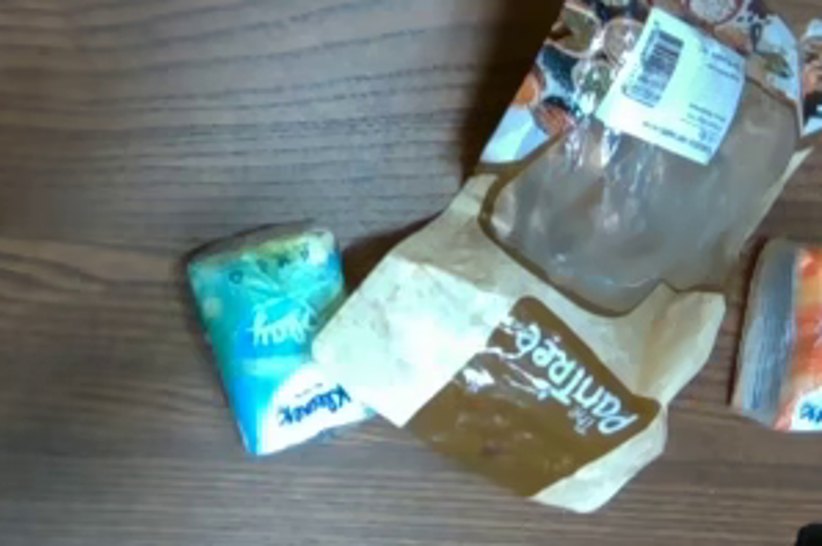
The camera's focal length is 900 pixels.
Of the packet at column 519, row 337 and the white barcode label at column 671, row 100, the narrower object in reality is the white barcode label.
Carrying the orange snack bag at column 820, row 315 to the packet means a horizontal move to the left in the frame.
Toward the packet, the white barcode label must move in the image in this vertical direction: down.
